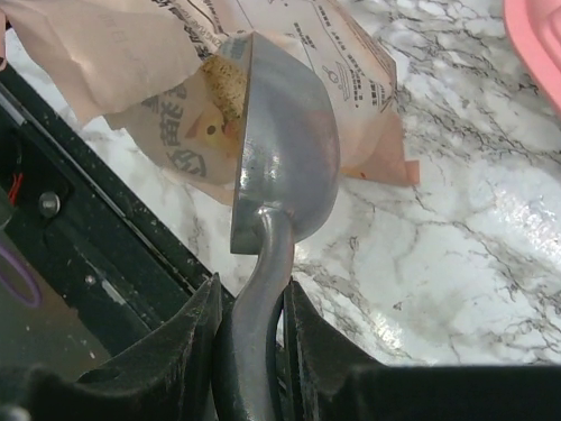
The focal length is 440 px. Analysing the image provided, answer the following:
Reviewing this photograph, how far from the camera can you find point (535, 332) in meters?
0.362

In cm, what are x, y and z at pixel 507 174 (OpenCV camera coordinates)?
(18.7, -2.9, 36.7)

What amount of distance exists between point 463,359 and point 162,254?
31.3cm

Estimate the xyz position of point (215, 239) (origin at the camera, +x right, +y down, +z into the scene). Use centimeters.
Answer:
(-6.6, 3.0, 44.8)

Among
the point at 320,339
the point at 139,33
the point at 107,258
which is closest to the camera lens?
the point at 320,339

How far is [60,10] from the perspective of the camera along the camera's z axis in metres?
0.181

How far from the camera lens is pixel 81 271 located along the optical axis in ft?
1.633

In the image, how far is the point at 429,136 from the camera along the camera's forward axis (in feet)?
1.262

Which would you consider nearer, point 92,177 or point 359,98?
point 359,98

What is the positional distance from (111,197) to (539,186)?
420mm

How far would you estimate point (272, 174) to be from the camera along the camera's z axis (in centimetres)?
15.5

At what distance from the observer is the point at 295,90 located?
17.2 centimetres

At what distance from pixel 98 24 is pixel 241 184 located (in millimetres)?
98

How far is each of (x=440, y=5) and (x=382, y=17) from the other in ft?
0.159

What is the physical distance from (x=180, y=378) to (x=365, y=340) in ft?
1.160

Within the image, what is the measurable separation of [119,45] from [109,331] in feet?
1.272

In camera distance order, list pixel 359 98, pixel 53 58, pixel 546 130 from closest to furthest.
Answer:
pixel 53 58
pixel 359 98
pixel 546 130

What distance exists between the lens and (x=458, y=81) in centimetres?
37.7

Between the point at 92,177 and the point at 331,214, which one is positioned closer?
the point at 331,214

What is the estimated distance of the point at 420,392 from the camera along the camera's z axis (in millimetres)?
32

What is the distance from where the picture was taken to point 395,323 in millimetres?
396

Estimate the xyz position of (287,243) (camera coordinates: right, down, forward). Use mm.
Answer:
(2, 11, 146)

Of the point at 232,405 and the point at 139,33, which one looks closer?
the point at 232,405
